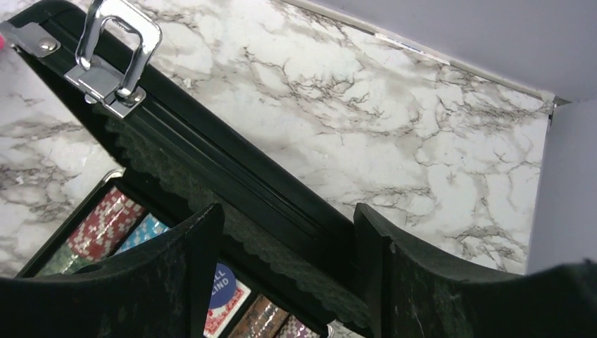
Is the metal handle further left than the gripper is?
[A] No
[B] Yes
B
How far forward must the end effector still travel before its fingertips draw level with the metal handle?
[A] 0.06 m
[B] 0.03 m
B
